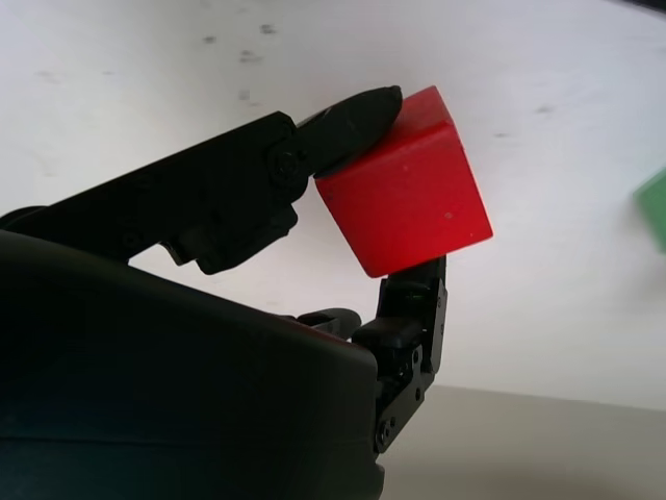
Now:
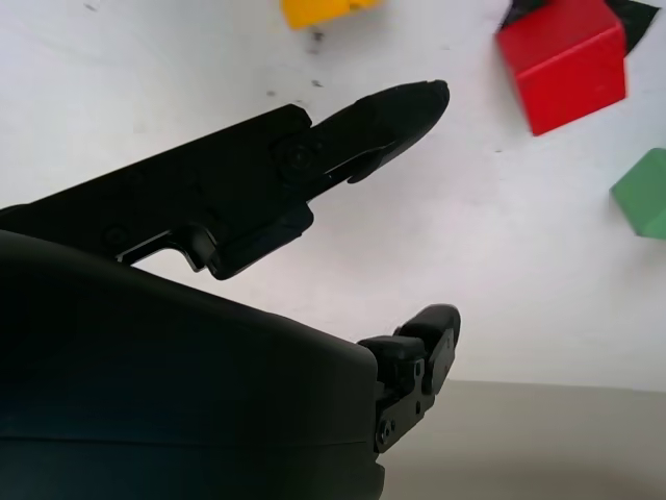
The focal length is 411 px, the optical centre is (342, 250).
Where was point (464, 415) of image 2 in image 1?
[455, 419]
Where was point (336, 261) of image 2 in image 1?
[309, 260]
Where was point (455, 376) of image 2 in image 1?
[448, 382]
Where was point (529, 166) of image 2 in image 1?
[535, 161]
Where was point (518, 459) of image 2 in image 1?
[509, 469]
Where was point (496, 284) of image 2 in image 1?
[492, 293]
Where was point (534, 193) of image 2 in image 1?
[540, 194]
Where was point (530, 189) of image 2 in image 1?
[535, 189]
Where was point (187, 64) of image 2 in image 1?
out of view
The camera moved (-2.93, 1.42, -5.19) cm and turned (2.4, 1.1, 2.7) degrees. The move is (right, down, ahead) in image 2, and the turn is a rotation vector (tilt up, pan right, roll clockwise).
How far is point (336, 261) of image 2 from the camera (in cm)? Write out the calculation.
In image 1: (309, 260)
Lens distortion: small
With the camera's turn undone = (309, 260) rotated by (-2.4, -1.1, -2.7) degrees = (302, 279)
Disparity in x = 302 - 336 = -34 px
Pixels from centre = 302 - 342 = -40 px
Depth = (focal length * move right - pixels from centre * move ahead) / disparity = (411 * (-2.93) - (-40) * (-5.19)) / (-34) = (-1204.23 - 207.6) / (-34) = -1411.83 / (-34) = 41.5 cm
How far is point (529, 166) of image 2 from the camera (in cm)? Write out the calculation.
In image 1: (535, 161)
Lens distortion: small
With the camera's turn undone = (535, 161) rotated by (-2.4, -1.1, -2.7) degrees = (520, 171)
Disparity in x = 520 - 529 = -9 px, too small to triangulate
Depth by eye ~ 31.5 cm
